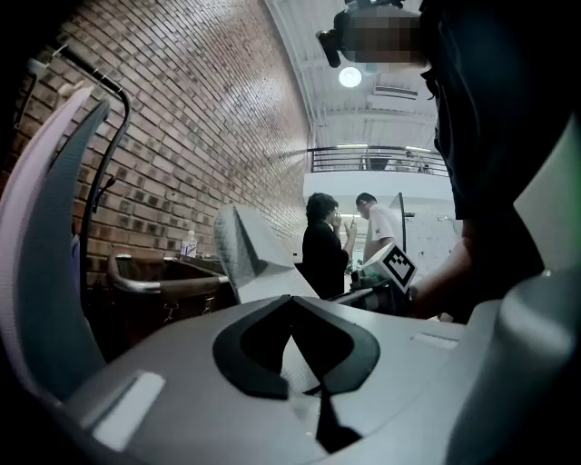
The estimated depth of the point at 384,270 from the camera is 17 cm.
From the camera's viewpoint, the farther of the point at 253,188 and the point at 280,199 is the point at 280,199.
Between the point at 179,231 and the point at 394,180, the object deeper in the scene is the point at 394,180.
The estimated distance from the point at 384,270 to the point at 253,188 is 128 cm.
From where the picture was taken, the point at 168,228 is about 55 cm away.
